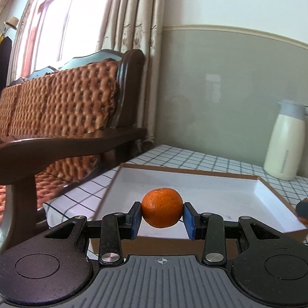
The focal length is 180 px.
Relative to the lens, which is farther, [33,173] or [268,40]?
[268,40]

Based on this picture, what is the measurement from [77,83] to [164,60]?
1.315 feet

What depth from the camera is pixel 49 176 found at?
0.715 m

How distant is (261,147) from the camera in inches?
24.29

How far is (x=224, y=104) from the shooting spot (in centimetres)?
65.4

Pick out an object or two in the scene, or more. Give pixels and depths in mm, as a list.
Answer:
- shallow cardboard box (267, 200): 325 mm
- woven cushion (56, 123): 744 mm

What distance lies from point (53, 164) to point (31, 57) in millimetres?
1457

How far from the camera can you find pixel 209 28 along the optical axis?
600mm

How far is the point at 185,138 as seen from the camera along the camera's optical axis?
2.472 feet

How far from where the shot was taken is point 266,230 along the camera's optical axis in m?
0.073

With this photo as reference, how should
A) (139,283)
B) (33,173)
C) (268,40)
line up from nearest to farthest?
1. (139,283)
2. (33,173)
3. (268,40)

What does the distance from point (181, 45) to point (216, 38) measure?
0.161 m

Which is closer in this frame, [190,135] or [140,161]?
[140,161]

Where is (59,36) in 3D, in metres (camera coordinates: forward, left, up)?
(1.081, 0.795, 0.991)

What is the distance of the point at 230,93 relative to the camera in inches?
24.92

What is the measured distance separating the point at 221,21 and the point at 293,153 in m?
0.620

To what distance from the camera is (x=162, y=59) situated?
2.360 ft

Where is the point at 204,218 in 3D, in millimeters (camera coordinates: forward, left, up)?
(98, -30, -38)
